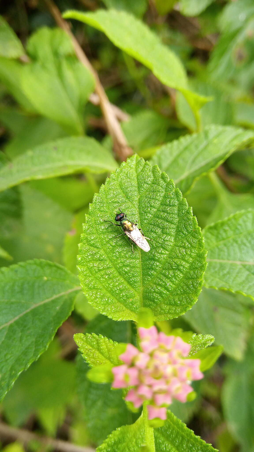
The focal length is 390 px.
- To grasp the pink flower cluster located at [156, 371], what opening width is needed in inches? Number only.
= 0.6
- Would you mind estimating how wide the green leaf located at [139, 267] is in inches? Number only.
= 1.1
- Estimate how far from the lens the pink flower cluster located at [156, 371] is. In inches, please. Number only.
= 3.0
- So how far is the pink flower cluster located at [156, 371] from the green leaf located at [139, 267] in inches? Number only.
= 1.0
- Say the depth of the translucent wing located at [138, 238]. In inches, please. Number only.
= 3.8
